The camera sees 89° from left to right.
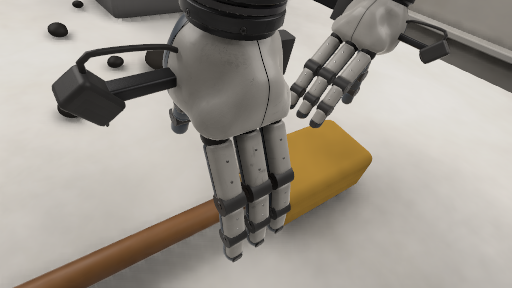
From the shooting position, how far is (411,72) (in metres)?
0.887

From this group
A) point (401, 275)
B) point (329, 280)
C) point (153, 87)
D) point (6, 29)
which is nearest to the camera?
point (153, 87)

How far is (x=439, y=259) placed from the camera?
1.303ft

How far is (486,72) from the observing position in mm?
1560

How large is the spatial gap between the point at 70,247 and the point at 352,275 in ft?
1.195

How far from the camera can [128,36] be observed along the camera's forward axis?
2.356 ft

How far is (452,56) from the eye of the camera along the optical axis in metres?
1.648

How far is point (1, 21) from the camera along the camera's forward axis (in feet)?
2.158

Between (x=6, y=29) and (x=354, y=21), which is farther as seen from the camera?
(x=6, y=29)

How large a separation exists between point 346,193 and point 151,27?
2.359ft

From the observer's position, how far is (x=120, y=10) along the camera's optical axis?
30.26 inches

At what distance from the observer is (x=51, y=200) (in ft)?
1.169

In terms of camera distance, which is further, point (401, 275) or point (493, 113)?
point (493, 113)

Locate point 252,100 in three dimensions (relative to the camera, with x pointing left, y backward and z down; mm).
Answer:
(2, -145, -24)

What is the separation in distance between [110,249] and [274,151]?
0.220 m

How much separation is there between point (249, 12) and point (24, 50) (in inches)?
27.98

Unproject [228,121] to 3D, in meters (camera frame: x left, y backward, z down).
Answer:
(0.016, -0.148, -0.013)

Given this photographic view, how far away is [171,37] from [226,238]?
141 millimetres

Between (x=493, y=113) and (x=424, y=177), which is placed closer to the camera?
(x=424, y=177)

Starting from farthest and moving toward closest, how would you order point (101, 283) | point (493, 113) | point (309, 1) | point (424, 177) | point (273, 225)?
point (309, 1), point (493, 113), point (424, 177), point (101, 283), point (273, 225)

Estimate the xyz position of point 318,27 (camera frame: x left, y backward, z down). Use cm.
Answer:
(-25.0, -104.3, -46.5)

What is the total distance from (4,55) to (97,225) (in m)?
0.498

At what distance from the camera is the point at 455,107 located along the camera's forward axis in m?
0.761
